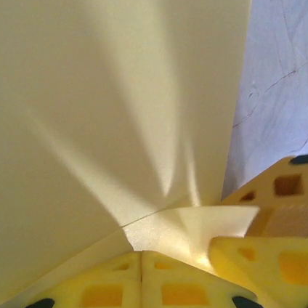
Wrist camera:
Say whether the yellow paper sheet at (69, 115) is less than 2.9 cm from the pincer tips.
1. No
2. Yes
1
